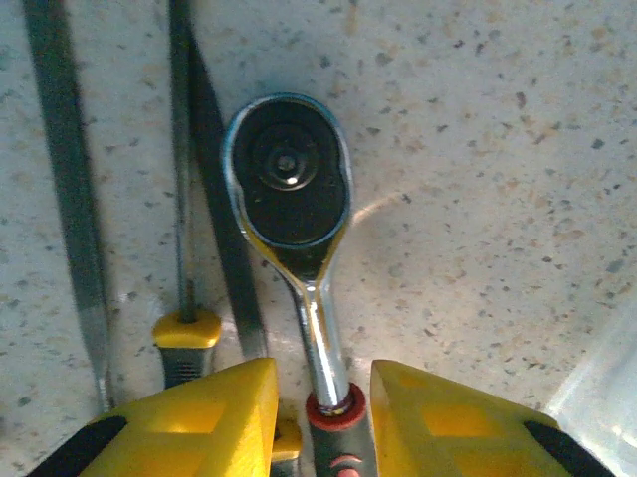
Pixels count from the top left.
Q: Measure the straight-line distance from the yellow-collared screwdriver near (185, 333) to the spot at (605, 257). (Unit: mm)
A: Going straight from the yellow-collared screwdriver near (185, 333) to the spot at (605, 257) covers 120 mm.
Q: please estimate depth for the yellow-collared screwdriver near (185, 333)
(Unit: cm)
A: Looking through the camera, the yellow-collared screwdriver near (185, 333) is about 9.9 cm away.
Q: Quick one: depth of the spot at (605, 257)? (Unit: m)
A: In this image, the depth of the spot at (605, 257) is roughly 0.112 m.
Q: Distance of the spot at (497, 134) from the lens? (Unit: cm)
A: The estimated depth of the spot at (497, 134) from the camera is 9.6 cm.
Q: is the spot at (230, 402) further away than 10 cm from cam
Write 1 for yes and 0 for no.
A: 0
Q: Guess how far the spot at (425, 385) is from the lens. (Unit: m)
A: The spot at (425, 385) lies at roughly 0.076 m from the camera.
